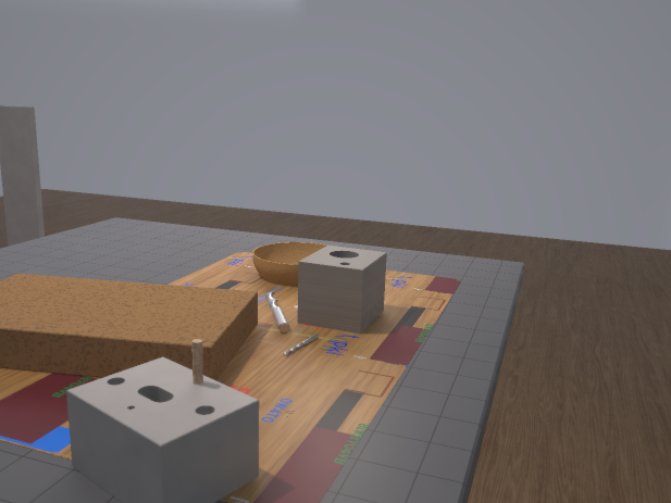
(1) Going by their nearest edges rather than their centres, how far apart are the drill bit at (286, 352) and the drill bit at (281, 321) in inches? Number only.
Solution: 1.0
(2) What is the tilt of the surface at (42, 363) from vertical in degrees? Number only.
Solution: 0
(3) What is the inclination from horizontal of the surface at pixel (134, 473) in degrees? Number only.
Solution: 90
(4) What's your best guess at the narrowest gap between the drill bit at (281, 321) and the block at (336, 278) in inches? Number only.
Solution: 0.5
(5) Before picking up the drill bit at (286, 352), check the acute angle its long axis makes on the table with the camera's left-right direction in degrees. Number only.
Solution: 61
